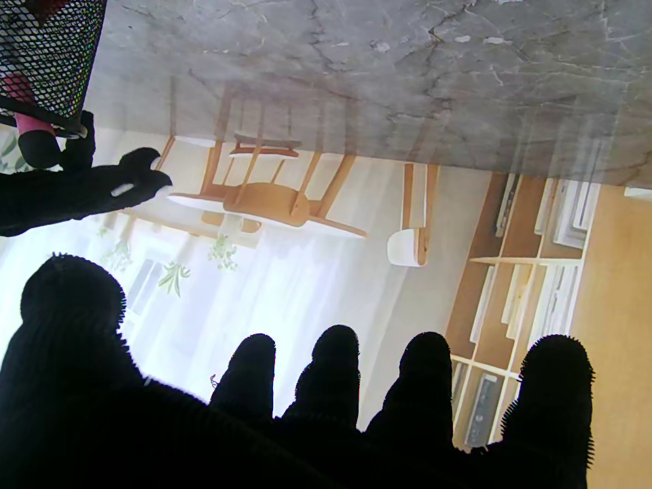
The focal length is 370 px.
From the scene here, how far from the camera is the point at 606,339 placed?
0.363m

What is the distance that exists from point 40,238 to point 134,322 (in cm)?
41.8

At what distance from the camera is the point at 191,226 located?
640 millimetres

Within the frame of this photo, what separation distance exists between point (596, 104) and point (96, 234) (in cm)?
85.2

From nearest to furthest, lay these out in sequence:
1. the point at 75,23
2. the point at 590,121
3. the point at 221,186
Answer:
the point at 75,23 < the point at 590,121 < the point at 221,186

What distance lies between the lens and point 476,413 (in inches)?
15.05

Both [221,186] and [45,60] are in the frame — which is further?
[221,186]

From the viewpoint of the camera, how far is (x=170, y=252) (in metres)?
0.648

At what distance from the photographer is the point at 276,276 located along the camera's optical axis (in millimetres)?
523

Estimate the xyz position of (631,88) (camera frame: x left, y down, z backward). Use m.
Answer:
(-0.176, -0.089, -0.215)

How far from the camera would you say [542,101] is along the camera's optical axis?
254 mm

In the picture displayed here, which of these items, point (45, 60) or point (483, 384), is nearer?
point (45, 60)

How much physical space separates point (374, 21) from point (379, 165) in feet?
1.022

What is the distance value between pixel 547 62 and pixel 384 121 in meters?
0.170

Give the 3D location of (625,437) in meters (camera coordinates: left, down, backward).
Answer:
(-0.273, 0.176, -0.337)

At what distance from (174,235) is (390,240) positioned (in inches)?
15.65

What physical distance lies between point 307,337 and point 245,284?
128 mm

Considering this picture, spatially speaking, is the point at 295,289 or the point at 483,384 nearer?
the point at 483,384

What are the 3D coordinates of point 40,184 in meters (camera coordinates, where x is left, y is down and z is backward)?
(0.166, -0.035, -0.211)

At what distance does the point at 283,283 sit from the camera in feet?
1.689

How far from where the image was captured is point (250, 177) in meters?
0.610

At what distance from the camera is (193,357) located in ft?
1.774

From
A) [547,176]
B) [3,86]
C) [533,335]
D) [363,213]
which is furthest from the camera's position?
[363,213]
